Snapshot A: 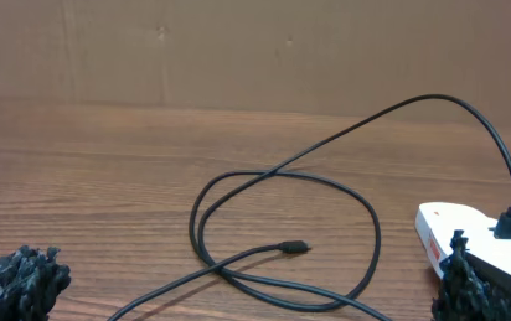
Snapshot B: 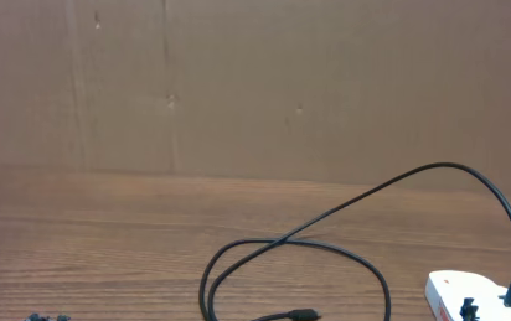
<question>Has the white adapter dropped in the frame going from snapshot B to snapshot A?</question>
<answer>No</answer>
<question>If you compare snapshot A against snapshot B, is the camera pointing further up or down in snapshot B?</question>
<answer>Up</answer>
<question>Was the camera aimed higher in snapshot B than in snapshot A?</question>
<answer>Yes</answer>
